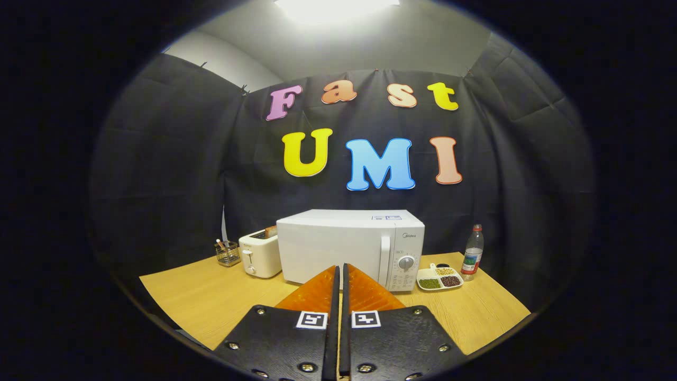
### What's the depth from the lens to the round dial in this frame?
15.0 in

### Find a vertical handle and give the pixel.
(384,262)

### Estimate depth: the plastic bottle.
15.4 in

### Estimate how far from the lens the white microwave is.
16.4 in

